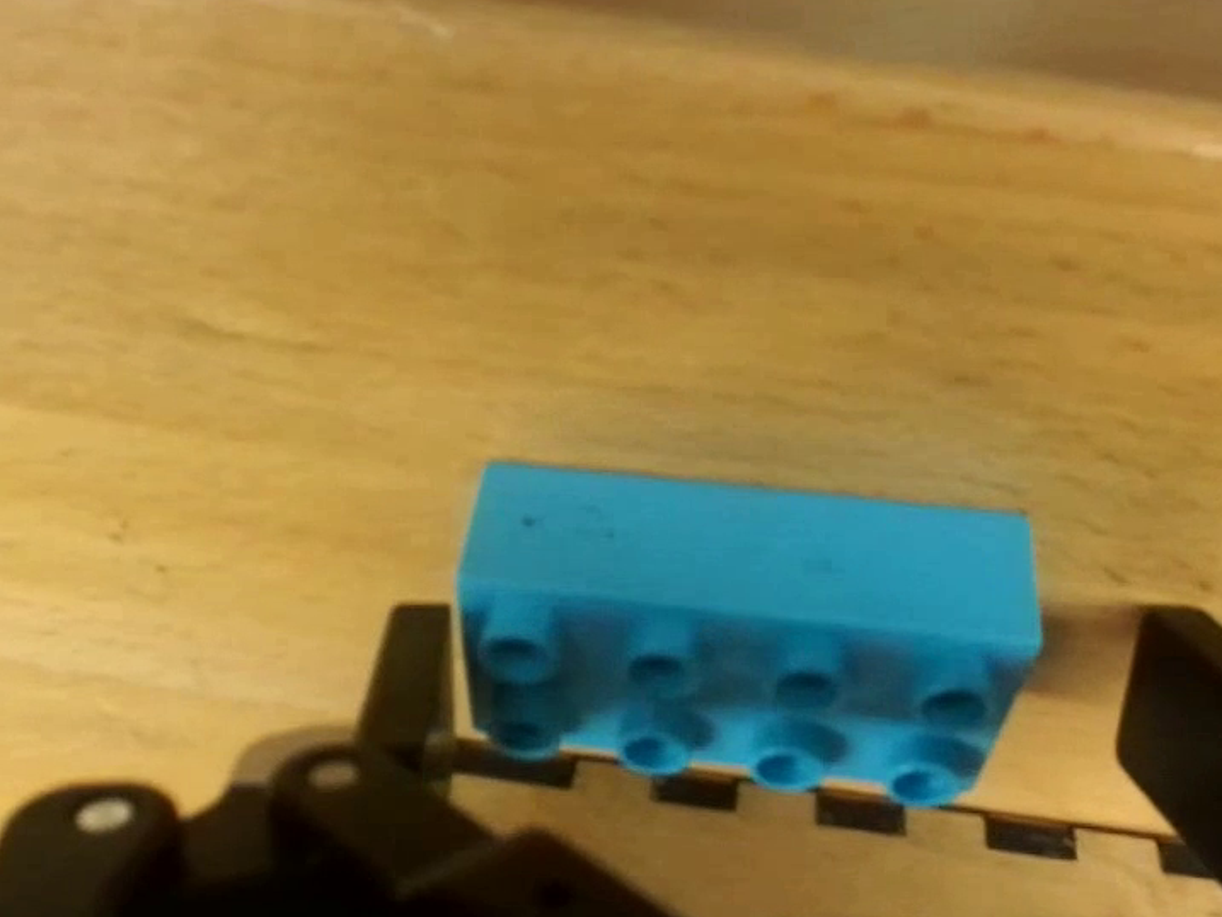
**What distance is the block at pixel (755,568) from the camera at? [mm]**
~139mm.

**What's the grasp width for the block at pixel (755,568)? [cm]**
~3.5cm.

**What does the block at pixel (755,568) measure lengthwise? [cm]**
~6.3cm.

